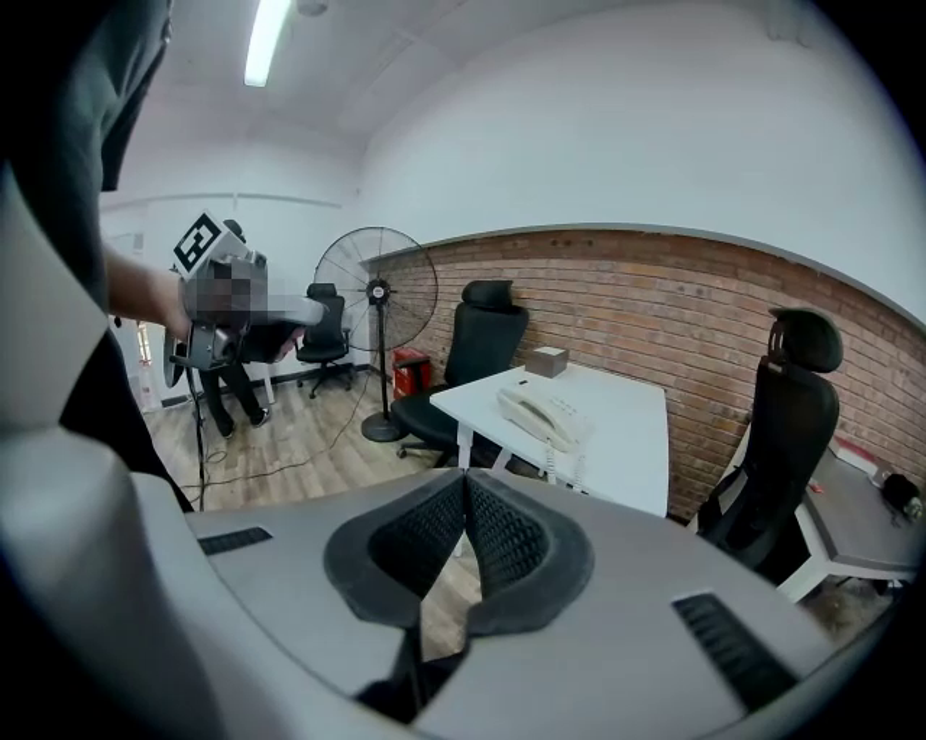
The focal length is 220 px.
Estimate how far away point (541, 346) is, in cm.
121.4
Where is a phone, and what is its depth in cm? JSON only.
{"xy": [541, 415], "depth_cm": 45.3}
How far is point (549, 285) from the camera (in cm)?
112.1
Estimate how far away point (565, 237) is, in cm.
100.5
